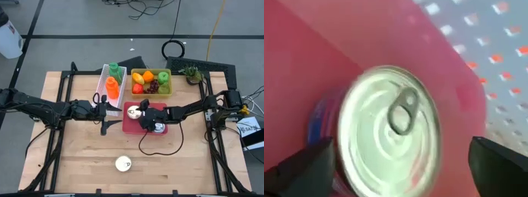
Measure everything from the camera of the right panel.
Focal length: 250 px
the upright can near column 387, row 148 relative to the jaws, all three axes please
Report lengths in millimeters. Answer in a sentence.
To land the fingertips on the upright can near column 387, row 148, translate the gripper 5 mm left, 13 mm down and 19 mm forward.
